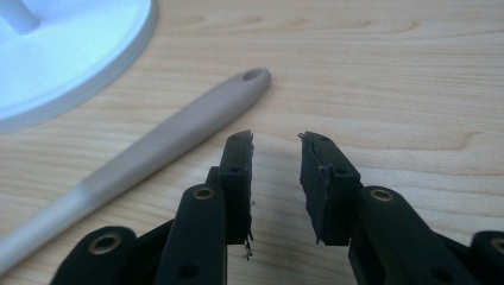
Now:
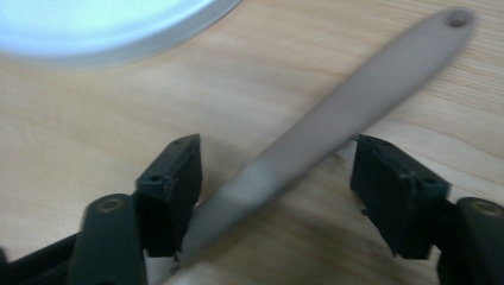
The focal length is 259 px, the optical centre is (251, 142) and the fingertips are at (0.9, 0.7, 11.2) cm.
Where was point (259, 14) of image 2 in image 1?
[136, 78]
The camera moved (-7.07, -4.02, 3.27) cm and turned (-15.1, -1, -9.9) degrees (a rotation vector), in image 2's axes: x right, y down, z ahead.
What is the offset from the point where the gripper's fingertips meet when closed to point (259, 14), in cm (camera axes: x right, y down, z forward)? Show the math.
Same point in image 1: (136, 78)
Lens distortion: small
With the camera's turn undone = (136, 78) rotated by (15.1, 1, 9.9) degrees = (148, -22)
Disparity in x = 148 − 259 = -111 px
Pixels from centre = 148 − 251 = -103 px
Depth = (focal length × move right − pixels from centre × move ahead) ÷ disparity = (259 × (-7.07) − (-103) × 3.27) ÷ (-111) = (-1831.13 − (-336.81)) ÷ (-111) = -1494.32 ÷ (-111) = 13.5 cm
Right of the camera = (x − centre x) × depth ÷ focal length = (259 − 251) × 13.5 ÷ 259 = 0.4 cm
Down from the camera = (y − centre y) × depth ÷ focal length = (14 − 142) × 13.5 ÷ 259 = -6.7 cm
Offset = (right, down, depth) − fingertips = (0.4, -6.7, 13.5) − (0.9, 0.7, 11.2) = (-0.5, -7.4, 2.3) cm
If I closed now, would that point be between the fingertips? no
